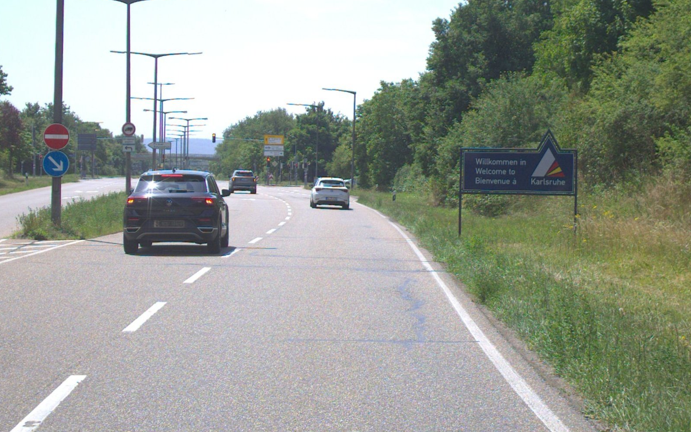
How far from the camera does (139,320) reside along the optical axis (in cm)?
1500

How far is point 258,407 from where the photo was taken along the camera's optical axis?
31.6ft

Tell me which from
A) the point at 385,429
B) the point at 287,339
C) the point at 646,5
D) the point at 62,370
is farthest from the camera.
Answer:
the point at 646,5

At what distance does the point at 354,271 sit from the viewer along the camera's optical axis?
898 inches

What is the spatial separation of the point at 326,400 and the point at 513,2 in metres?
71.4

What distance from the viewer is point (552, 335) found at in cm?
1317

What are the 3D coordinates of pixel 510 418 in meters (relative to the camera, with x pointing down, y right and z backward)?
(1.26, 1.04, -9.38)

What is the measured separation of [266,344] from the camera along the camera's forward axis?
1302cm

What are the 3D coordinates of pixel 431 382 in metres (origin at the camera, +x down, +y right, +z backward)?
(1.20, 0.62, -10.84)

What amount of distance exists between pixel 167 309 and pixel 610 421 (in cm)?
778

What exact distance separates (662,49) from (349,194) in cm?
2171

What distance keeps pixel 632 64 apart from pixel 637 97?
4.14 metres

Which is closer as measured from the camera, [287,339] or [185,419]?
[185,419]

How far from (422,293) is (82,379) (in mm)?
8682

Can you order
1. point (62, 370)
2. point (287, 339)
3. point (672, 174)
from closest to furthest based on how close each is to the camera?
point (62, 370), point (287, 339), point (672, 174)

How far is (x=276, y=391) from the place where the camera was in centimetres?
1043

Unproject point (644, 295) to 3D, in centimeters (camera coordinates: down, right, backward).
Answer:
(102, 390, -1944)

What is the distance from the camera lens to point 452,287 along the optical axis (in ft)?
65.3

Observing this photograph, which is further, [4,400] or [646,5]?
[646,5]

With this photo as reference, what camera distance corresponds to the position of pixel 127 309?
53.1 ft

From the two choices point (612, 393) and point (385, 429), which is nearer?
point (385, 429)

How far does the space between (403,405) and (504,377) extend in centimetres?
165

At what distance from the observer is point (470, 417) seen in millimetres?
9397
